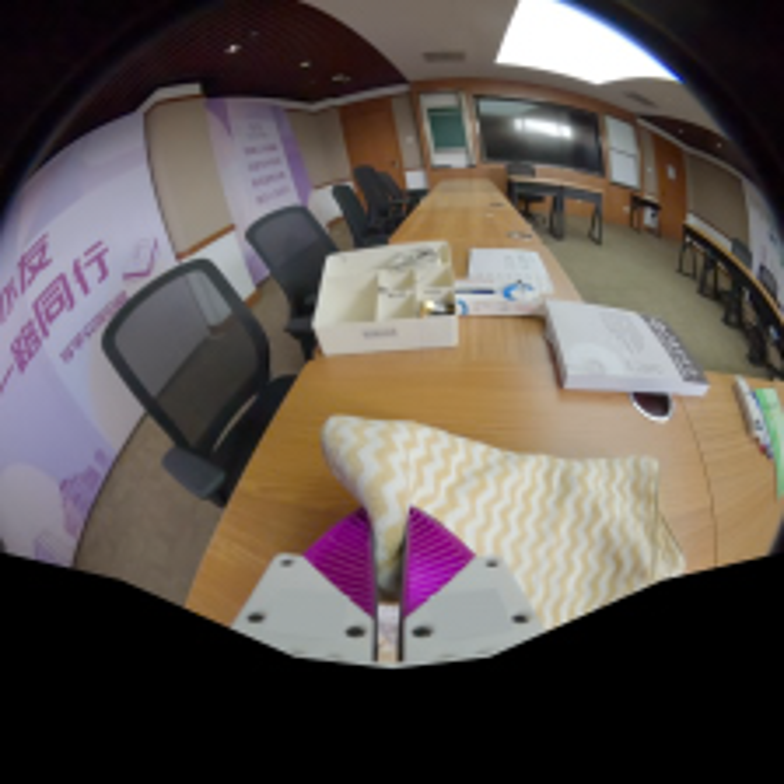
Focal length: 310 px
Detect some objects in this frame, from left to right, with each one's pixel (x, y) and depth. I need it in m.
black mesh office chair: [190, 351]; 0.716 m
black mesh office chair: [292, 243]; 1.146 m
black mesh office chair: [365, 236]; 1.697 m
white storage box: [383, 295]; 0.456 m
black mesh office chair: [383, 211]; 2.105 m
black mesh office chair: [407, 197]; 2.081 m
black mesh office chair: [526, 204]; 3.422 m
white thick book: [526, 267]; 0.615 m
white thick book: [593, 344]; 0.369 m

